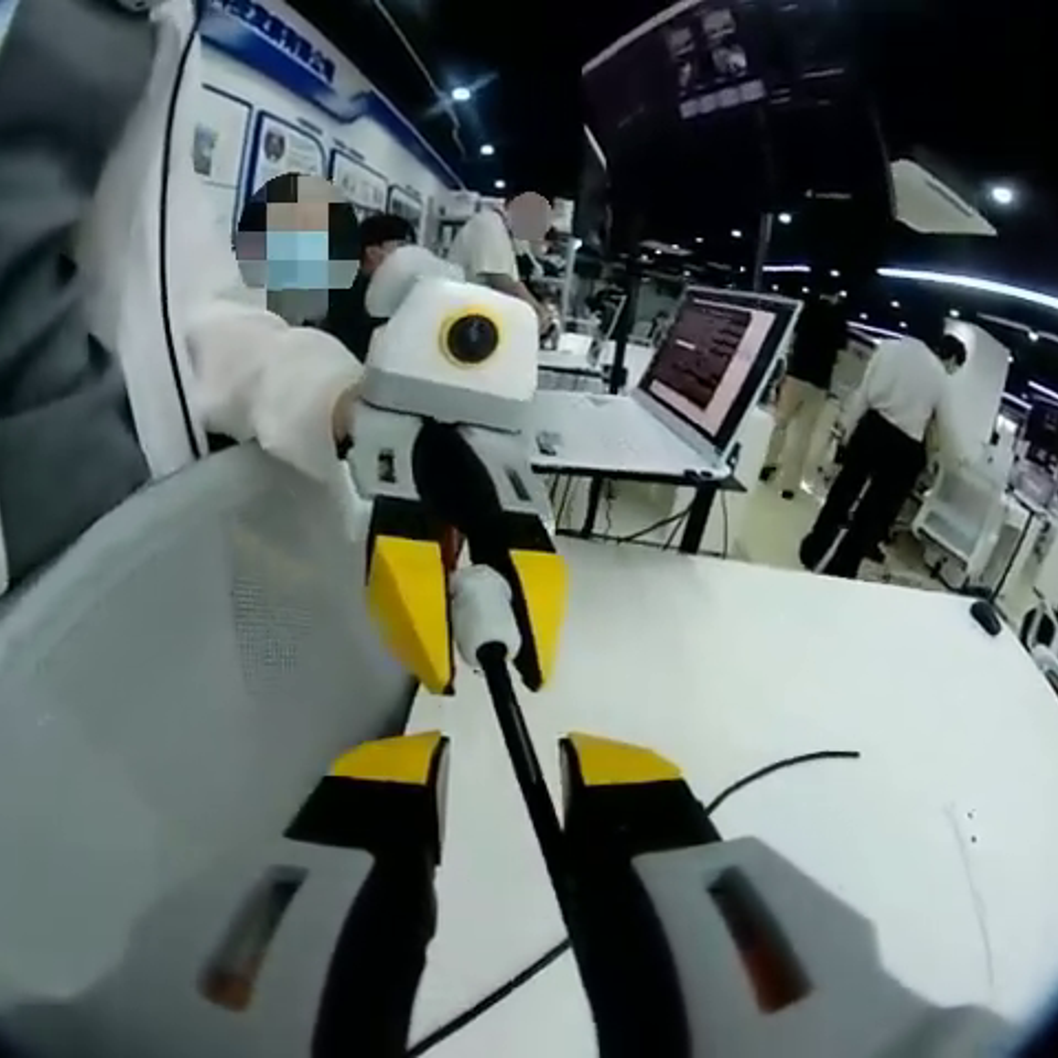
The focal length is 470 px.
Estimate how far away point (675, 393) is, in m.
0.68
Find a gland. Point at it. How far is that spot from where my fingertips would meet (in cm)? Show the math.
Where the fingertips would meet: at (524, 745), depth ~ 12.5 cm
Gland: at (479, 609), depth ~ 13.4 cm
Forward = object depth - fingertip depth = 13.4 - 12.5 = 0.9 cm
Right of the fingertips ~ -1.3 cm
Down from the fingertips ~ -3.9 cm
Total distance = sqrt(forward**2 + right**2 + down**2) = sqrt(0.9**2 + (-1.3)**2 + (-3.9)**2) = 4.2 cm
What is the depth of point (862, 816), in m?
0.27
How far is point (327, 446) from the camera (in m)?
0.26
